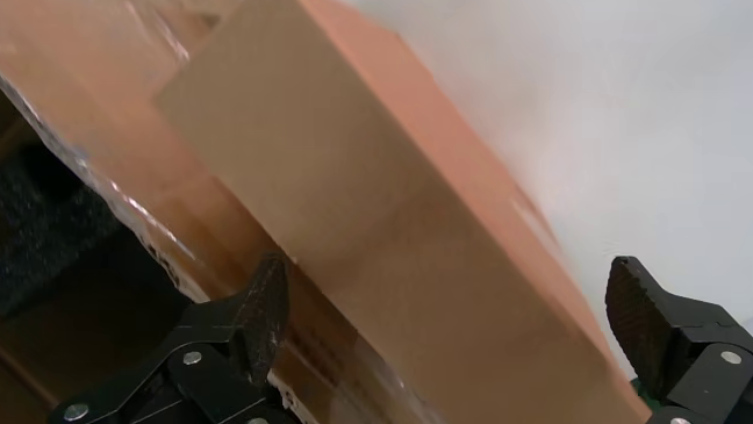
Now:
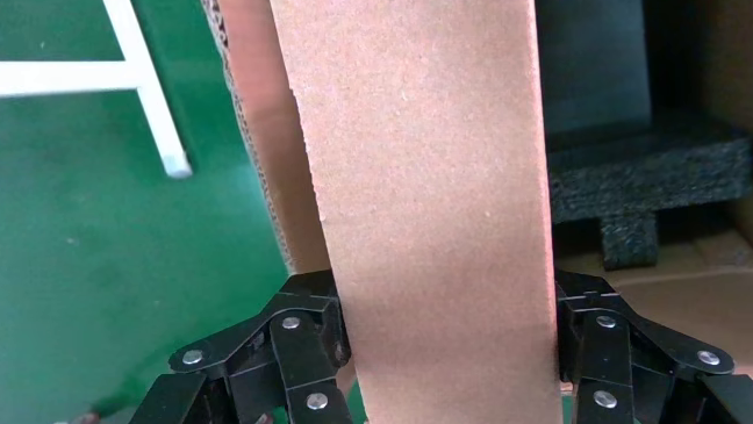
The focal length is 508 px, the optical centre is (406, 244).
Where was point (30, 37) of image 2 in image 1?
out of view
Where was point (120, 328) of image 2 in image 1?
out of view
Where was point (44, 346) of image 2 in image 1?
out of view
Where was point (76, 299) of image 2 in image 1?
out of view
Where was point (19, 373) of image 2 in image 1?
out of view
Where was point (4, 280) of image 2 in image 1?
out of view
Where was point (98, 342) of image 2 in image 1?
out of view
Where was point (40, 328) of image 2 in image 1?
out of view
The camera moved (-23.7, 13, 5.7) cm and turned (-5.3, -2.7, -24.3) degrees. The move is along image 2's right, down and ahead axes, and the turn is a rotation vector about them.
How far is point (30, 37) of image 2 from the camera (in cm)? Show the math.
In image 1: out of view, so can't triangulate
Estimated depth ≈ 105.4 cm
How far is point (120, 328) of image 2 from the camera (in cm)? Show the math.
In image 1: out of view, so can't triangulate
Estimated depth ≈ 131.7 cm
